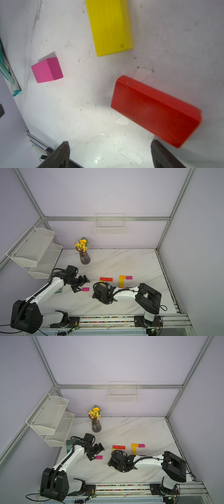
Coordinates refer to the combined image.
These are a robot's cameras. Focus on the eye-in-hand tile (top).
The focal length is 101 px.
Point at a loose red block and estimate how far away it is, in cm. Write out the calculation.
Position in the image: (156, 110)
Edge pixels: (145, 128), (163, 92)
Apparent size = √((163 - 145)² + (128 - 92)²) = 40 px
True size ≈ 3.1 cm
Distance = focal length · true size / apparent size = 101 · 3.1 / 40 = 7.8 cm
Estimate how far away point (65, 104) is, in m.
0.175
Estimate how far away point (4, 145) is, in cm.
42.1
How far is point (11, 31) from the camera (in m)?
0.205
